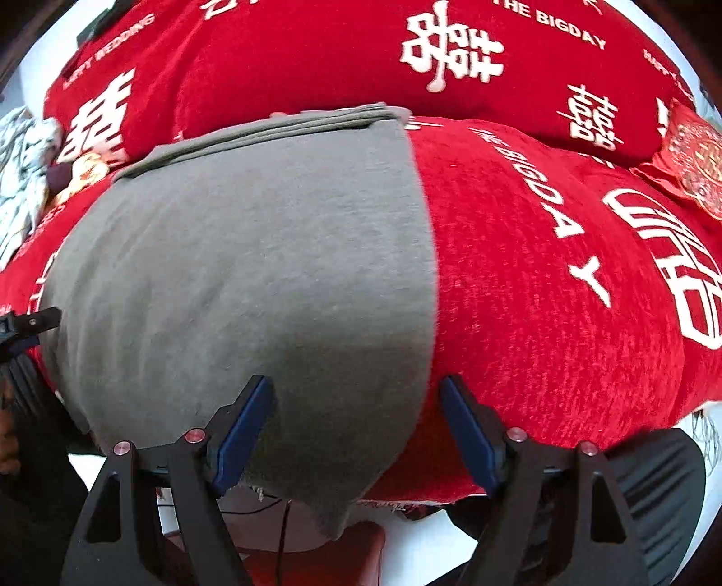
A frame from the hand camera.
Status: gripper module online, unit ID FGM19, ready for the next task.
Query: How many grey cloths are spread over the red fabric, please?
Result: Just one.
Query: distance from camera to the red cloth at (563, 293)? In metres, please. Reply in plain English.
Result: Somewhere near 0.123 metres.
Query: The spot at pixel (546, 258): less than 0.22 metres from camera? (Y/N)
Result: Y.
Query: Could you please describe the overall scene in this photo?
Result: A grey cloth is spread over a plump red surface, with another red piece behind it, both decorated with white Chinese characters and English wedding wording. Two dark gripper fingers with blue pads reach in from the bottom, and part of another dark gripper shows at the left edge. A pale bundled fabric lies at the far left, and an ornate red item sits at the right.
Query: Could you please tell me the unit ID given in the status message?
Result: The unit ID is FGM19.
Query: Please compare the spot at pixel (423, 122) and the spot at pixel (541, 275) and say which is nearer to the camera. Reply in plain English.
Result: Going with the spot at pixel (541, 275).
Query: The spot at pixel (488, 364) to the red cloth at (563, 293), how far? In metres, please. Reply in plain English.
Result: They're about 0.066 metres apart.
